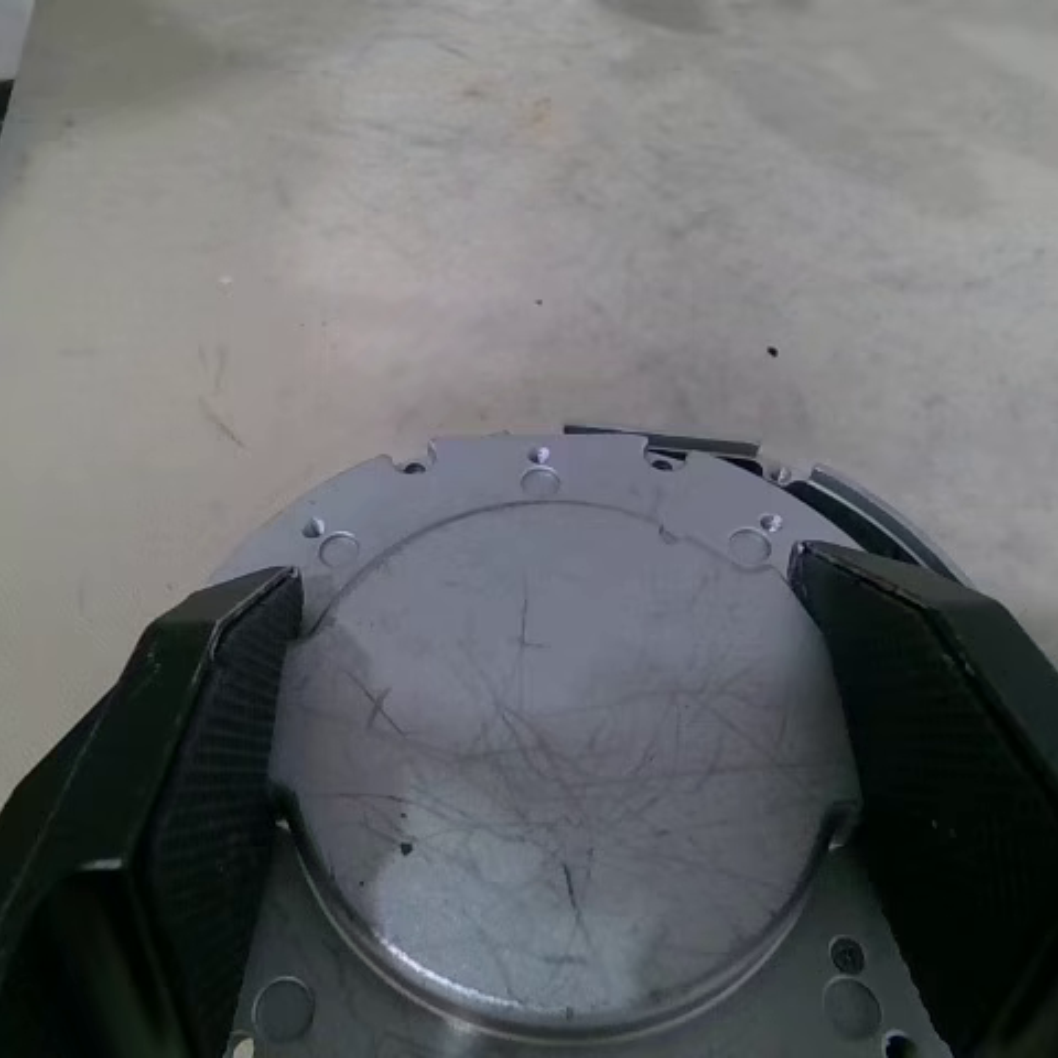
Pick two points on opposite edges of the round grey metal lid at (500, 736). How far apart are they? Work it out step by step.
Real span: about 5.7 cm
Endpoints: (276, 745), (839, 724)
Span in pixels = sqrt((839 - 276)^2 + (745 - 724)^2) = 563 px
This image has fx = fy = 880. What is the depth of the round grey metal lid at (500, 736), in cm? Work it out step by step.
Distance from the camera = focal length * real span / span in pixels = 880 * 5.7 / 563 = 8.9 cm
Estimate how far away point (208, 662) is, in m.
0.076
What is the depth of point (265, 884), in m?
0.082
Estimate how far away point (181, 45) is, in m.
0.226
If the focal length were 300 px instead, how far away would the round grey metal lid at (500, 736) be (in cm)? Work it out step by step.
Distance from the camera = focal length * real span / span in pixels = 300 * 5.7 / 563 = 3.0 cm
